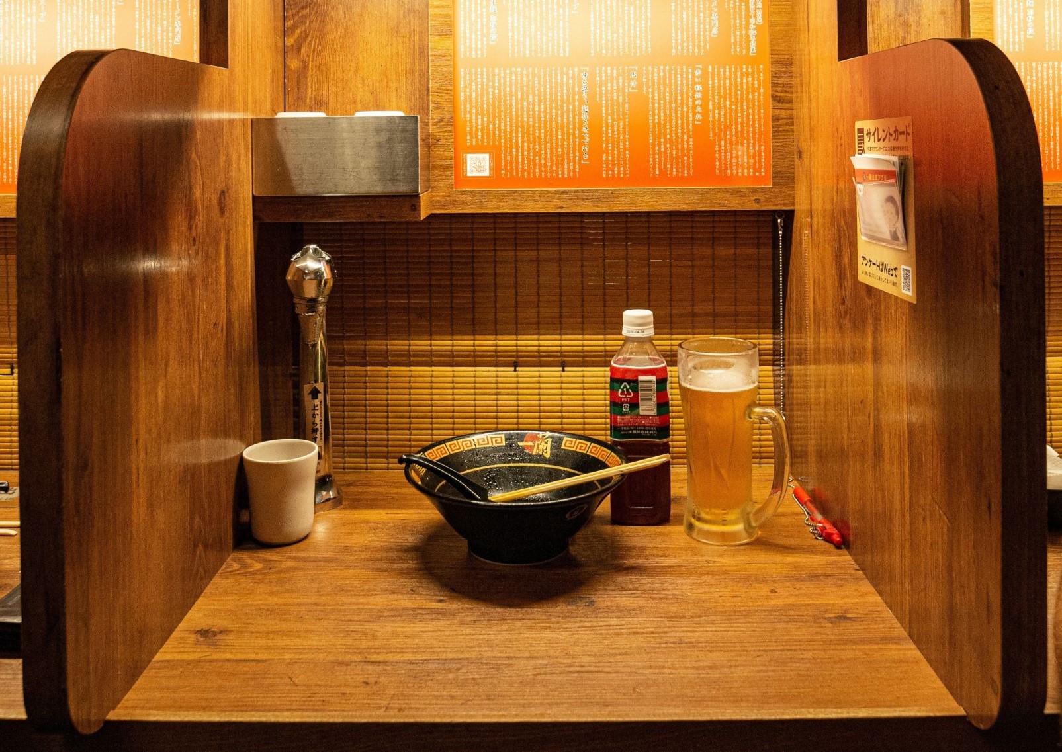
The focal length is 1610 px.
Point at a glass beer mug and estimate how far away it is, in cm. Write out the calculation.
Location: (726, 441)
Edges: (717, 336), (734, 545)
Span in the image = sqrt((734 - 717)^2 + (545 - 336)^2) = 210 px
Actual span: about 19.8 cm
Distance from the camera = focal length * actual span / span in the image = 1610 * 19.8 / 210 = 151.8 cm
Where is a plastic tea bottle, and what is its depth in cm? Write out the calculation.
Location: (640, 422)
Edges: (636, 308), (645, 522)
Span in the image = sqrt((645 - 636)^2 + (522 - 308)^2) = 214 px
Actual span: about 21.0 cm
Distance from the camera = focal length * actual span / span in the image = 1610 * 21.0 / 214 = 158.0 cm
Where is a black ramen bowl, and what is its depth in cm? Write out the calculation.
Location: (512, 474)
Edges: (416, 489), (622, 480)
Span in the image = sqrt((622 - 416)^2 + (489 - 480)^2) = 206 px
Actual span: about 19.6 cm
Distance from the camera = focal length * actual span / span in the image = 1610 * 19.6 / 206 = 153.2 cm
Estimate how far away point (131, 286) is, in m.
1.285
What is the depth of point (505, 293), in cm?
177.8
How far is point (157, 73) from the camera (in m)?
1.333
